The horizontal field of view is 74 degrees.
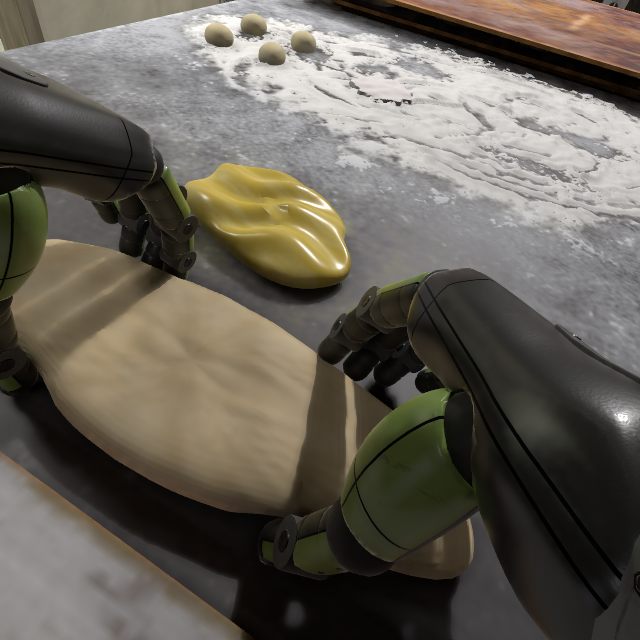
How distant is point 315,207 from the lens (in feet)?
1.000

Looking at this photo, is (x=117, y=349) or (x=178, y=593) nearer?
(x=178, y=593)

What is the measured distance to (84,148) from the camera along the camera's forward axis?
13.9 centimetres

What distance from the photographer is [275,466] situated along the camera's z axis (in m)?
0.165

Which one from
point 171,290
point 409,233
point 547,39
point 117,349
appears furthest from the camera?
point 547,39

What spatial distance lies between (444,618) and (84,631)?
126 millimetres

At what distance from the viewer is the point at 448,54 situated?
666 millimetres

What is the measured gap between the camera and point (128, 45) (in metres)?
0.495

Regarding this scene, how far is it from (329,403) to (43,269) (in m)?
0.162

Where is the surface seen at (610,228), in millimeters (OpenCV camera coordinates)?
(263, -83, 382)

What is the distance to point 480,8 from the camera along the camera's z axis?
73.2cm

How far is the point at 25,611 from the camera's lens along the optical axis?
0.131 metres

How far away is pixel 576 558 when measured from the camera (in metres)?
0.062

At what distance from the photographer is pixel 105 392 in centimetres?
17.8

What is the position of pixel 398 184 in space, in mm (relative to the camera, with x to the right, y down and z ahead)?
(70, -121, 375)

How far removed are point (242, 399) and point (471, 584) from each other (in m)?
0.121

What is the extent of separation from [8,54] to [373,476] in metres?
0.559

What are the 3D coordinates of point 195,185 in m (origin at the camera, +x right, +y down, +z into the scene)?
(-0.086, -0.093, 0.293)

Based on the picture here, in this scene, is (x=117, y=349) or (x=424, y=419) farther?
(x=117, y=349)

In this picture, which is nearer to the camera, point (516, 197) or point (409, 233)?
point (409, 233)

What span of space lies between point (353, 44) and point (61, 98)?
608 mm

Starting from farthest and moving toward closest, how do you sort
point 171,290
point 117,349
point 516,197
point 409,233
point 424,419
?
1. point 516,197
2. point 409,233
3. point 171,290
4. point 117,349
5. point 424,419

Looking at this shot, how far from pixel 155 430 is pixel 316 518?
79mm
